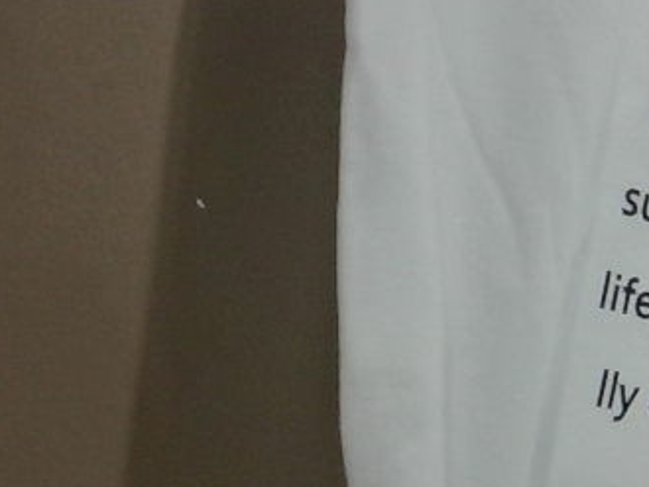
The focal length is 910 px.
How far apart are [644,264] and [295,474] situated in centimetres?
9.4

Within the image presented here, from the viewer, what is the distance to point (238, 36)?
0.564 ft

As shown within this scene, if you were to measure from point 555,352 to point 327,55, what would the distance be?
81 millimetres

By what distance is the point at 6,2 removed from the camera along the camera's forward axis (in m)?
0.157

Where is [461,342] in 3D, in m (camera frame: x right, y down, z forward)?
(0.028, 0.021, 0.188)

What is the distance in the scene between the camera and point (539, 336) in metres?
0.197

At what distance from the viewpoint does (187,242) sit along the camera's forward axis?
0.170 meters

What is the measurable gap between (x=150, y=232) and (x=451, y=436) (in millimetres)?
73

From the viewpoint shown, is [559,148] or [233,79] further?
[559,148]

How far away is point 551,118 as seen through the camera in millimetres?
196

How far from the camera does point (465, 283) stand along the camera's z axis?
0.618 feet

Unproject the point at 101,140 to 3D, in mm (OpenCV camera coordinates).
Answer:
(-40, -18, 164)

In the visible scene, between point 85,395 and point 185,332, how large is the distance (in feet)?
0.068

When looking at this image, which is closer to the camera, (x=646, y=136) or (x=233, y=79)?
(x=233, y=79)

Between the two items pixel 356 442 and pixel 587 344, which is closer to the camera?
pixel 356 442

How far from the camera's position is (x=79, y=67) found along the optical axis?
0.162 m

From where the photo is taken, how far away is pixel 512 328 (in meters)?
0.194

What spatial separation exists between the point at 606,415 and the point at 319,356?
0.073 meters

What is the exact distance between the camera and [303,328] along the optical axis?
0.179m

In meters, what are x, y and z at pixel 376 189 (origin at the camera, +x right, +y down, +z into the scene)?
(0.010, -0.010, 0.170)
